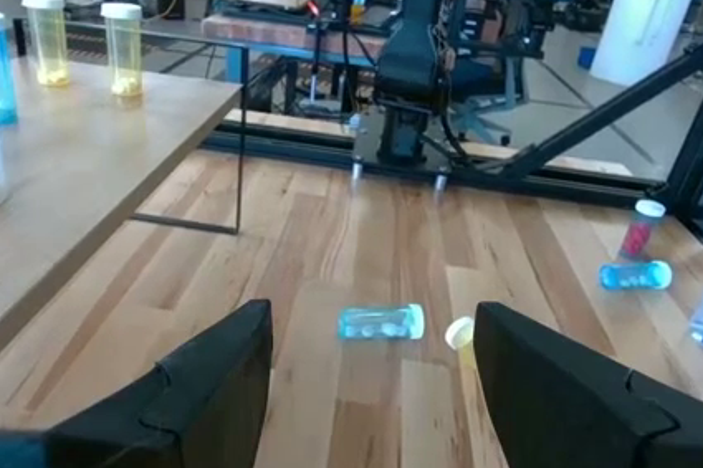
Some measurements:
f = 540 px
end effector advance needed to reach the light blue bottle at [376, 321]: 27.0 cm
